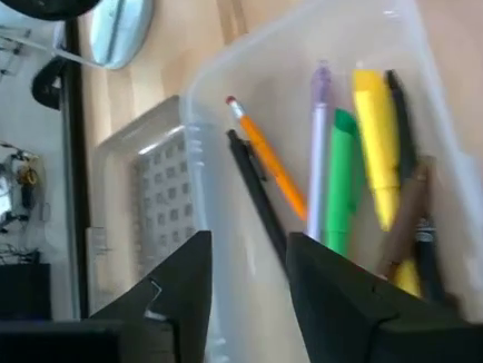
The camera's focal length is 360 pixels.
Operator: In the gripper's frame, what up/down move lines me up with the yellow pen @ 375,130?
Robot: 0.8 inches up
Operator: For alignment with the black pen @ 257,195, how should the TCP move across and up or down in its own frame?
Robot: 0.5 inches to the right, 0.9 inches down
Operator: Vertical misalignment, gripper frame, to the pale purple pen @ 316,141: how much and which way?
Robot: 0.5 inches up
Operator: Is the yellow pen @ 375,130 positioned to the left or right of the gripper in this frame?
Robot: Right
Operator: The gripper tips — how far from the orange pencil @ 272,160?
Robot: 4.2 inches
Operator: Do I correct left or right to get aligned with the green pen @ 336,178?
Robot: Right
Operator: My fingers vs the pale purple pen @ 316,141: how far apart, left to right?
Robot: 1.6 inches to the right
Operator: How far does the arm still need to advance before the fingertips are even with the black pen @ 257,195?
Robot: 4.0 inches
